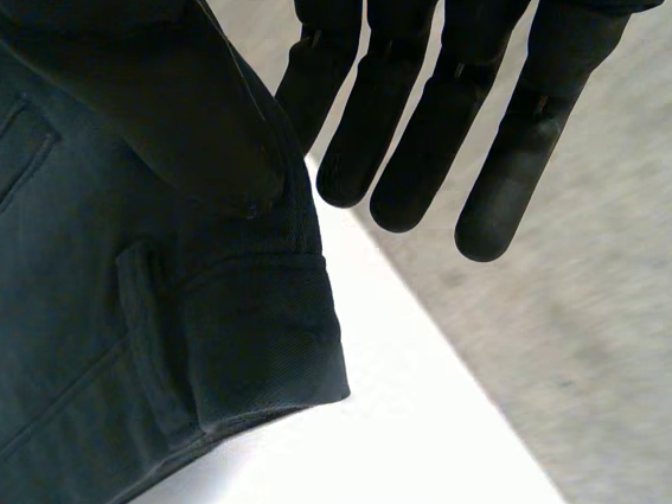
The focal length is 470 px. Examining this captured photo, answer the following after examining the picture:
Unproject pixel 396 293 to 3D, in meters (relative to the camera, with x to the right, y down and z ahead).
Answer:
(0.089, 0.061, 0.691)

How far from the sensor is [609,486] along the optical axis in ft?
2.030

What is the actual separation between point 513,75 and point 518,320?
332 mm

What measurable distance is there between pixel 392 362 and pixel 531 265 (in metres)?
0.233

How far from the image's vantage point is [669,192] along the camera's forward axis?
0.537 metres

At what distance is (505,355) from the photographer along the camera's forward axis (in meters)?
0.666

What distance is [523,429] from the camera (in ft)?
2.193

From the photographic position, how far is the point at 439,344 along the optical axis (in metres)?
0.684

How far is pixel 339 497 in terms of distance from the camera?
0.404 m

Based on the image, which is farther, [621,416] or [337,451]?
[621,416]

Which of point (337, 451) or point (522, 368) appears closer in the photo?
point (337, 451)

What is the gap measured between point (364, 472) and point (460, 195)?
0.396 metres

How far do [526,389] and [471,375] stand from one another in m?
0.078

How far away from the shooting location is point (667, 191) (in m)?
0.537

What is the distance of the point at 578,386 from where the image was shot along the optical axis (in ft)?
2.035

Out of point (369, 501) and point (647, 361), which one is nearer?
point (369, 501)

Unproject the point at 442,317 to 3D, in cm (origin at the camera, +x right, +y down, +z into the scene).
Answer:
(16.1, 9.8, 70.6)

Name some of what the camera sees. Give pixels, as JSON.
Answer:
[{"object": "cloth", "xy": [70, 343]}]
